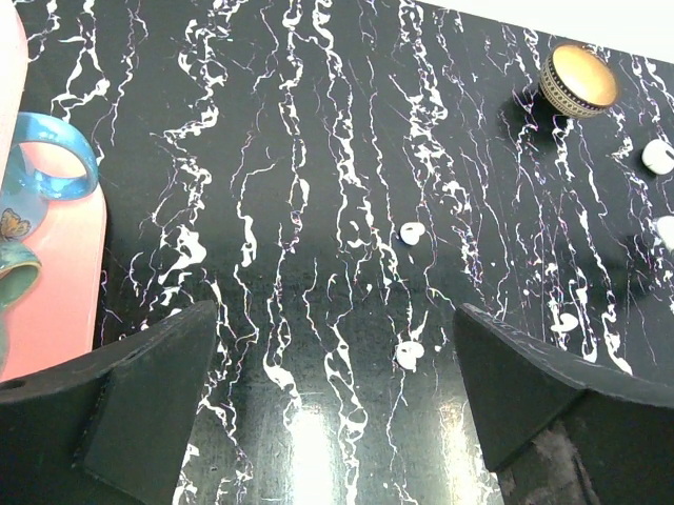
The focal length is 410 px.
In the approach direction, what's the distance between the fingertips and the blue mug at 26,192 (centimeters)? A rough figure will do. 13
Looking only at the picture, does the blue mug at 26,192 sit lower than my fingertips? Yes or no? No.
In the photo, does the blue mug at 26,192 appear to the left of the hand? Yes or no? Yes.
